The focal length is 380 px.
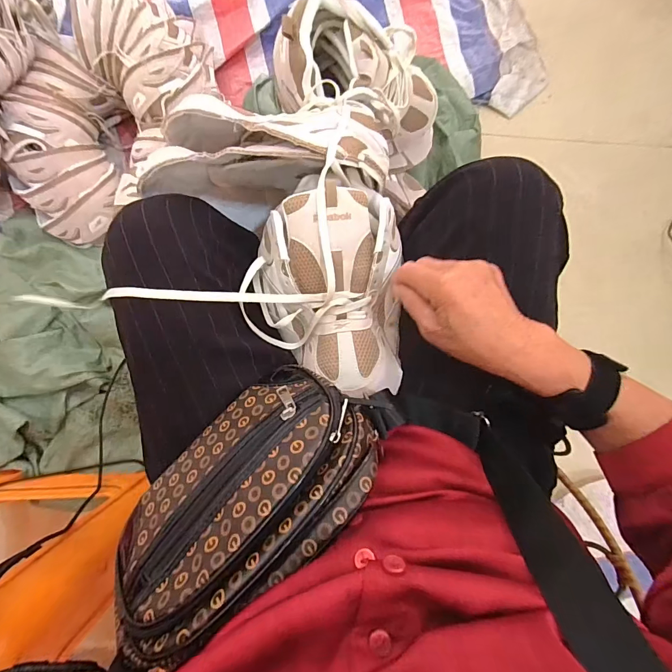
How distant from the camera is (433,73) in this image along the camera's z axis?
2.826ft

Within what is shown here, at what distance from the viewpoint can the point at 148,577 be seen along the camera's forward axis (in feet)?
0.85

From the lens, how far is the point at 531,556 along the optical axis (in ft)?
0.79

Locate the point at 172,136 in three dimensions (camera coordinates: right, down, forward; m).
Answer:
(-0.171, -0.209, 0.379)

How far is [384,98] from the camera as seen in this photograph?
0.47 metres

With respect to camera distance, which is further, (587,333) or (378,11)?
(587,333)

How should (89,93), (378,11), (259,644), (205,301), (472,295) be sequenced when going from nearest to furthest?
(259,644)
(472,295)
(205,301)
(89,93)
(378,11)

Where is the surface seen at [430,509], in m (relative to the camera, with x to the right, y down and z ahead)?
(0.069, 0.129, 0.289)

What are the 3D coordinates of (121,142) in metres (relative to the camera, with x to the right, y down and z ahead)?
(-0.477, -0.431, 0.800)

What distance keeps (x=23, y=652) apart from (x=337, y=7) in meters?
0.70

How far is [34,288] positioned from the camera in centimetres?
68.6

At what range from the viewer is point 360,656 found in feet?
0.66

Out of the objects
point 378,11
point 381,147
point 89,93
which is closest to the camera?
point 381,147

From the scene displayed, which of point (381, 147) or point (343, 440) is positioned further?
point (381, 147)

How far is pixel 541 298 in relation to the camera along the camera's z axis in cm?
37.7

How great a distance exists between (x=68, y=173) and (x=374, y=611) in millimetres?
796

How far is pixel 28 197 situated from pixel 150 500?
0.66 m

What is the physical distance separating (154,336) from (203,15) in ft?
2.85

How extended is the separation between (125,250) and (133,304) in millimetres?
49

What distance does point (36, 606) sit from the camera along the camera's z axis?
335 millimetres

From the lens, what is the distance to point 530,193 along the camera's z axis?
0.35 m

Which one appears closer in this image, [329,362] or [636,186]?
[329,362]

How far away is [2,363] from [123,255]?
1.973ft
